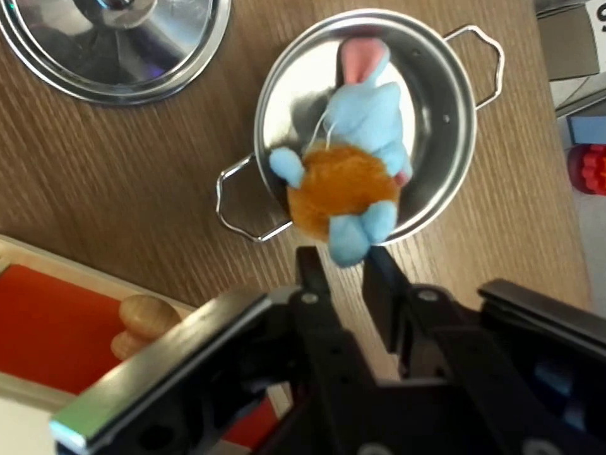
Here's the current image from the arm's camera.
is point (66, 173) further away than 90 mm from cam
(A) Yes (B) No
A
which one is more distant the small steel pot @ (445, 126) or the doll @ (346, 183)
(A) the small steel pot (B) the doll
A
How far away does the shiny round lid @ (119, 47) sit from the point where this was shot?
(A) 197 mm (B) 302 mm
A
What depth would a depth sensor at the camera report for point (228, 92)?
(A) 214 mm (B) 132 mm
A
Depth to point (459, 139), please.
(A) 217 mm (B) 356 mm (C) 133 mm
A
